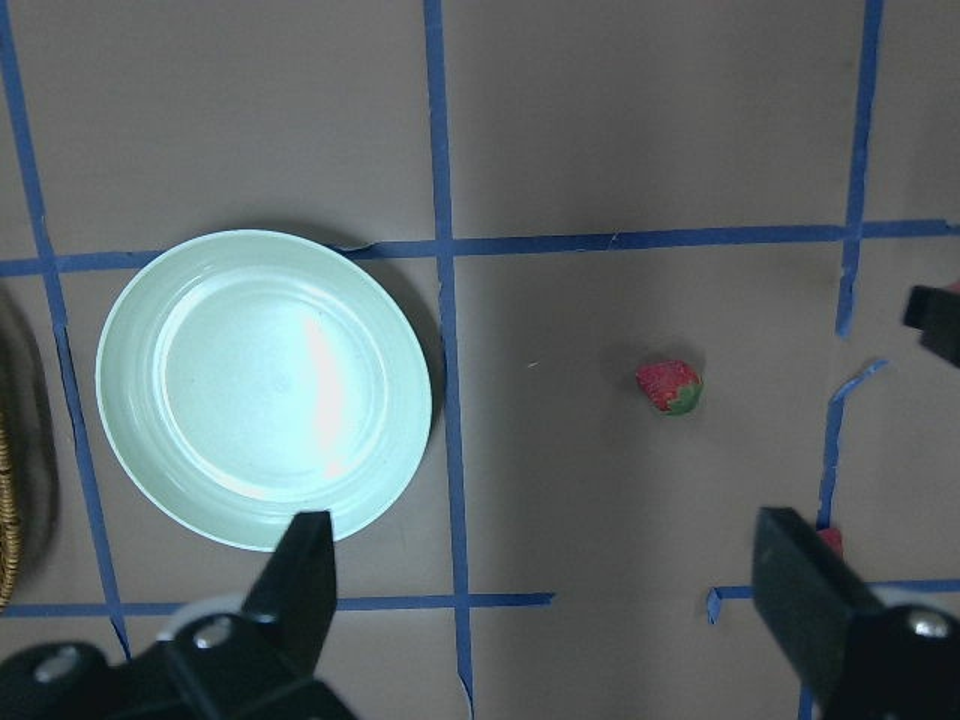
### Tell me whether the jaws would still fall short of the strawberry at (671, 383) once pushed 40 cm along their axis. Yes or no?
No

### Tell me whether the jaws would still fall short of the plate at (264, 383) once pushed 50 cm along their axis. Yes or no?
No

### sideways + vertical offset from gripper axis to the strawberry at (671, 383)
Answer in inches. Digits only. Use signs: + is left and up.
-3.4, -1.1

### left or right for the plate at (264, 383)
left

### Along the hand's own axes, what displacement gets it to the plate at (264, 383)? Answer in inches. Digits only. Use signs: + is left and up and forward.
6.1, -1.3, 10.4

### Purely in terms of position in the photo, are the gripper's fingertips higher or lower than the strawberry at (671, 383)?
Lower

